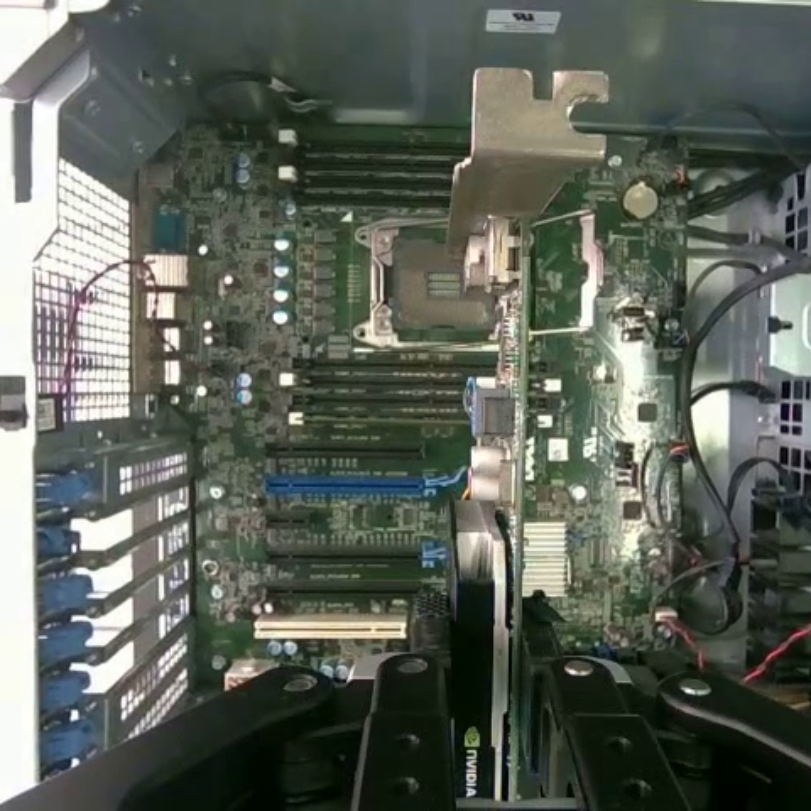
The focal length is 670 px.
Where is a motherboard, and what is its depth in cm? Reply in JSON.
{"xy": [340, 353], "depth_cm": 38.2}
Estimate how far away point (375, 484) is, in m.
0.38
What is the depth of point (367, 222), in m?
0.38
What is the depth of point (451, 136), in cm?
37.9
